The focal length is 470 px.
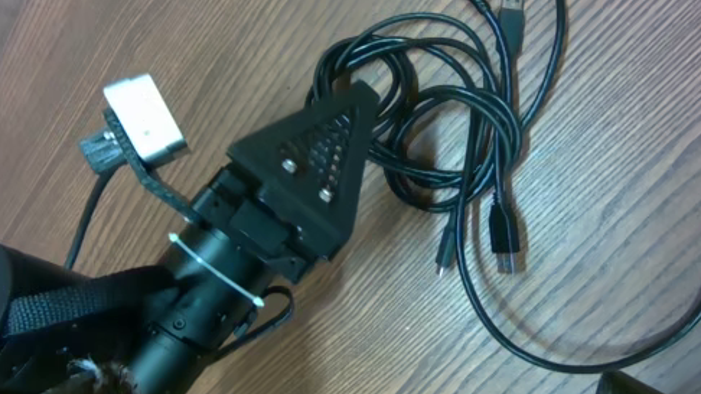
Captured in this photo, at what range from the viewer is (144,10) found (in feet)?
1.425

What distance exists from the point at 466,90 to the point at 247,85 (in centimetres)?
17.9

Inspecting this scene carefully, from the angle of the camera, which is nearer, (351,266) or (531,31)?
(531,31)

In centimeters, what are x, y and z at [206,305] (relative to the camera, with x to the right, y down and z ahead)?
(-6.8, 5.1, 22.2)

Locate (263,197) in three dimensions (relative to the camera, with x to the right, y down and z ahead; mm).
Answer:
(-38, 0, 209)

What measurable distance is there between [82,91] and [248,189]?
33.8cm

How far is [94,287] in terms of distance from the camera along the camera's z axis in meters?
0.195

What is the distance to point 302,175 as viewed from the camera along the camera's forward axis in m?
0.214

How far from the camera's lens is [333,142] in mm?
228

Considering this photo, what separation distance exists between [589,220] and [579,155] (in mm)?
39

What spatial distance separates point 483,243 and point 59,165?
0.420 metres

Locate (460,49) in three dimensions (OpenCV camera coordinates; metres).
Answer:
(0.071, -0.095, 0.304)

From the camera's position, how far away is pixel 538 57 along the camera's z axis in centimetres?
28.4

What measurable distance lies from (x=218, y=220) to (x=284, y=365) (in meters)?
0.177

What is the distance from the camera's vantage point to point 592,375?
26.0 centimetres

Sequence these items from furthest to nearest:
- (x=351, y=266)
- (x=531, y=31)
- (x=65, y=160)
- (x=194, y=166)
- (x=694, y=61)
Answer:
1. (x=65, y=160)
2. (x=194, y=166)
3. (x=351, y=266)
4. (x=531, y=31)
5. (x=694, y=61)

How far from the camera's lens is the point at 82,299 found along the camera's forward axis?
18.8cm

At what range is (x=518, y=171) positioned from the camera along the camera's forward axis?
285mm

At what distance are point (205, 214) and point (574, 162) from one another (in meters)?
0.208

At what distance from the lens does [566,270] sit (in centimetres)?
27.0

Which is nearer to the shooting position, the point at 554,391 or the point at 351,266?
the point at 554,391

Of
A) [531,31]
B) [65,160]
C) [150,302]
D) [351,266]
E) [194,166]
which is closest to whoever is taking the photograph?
[150,302]

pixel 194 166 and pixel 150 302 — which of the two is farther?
pixel 194 166
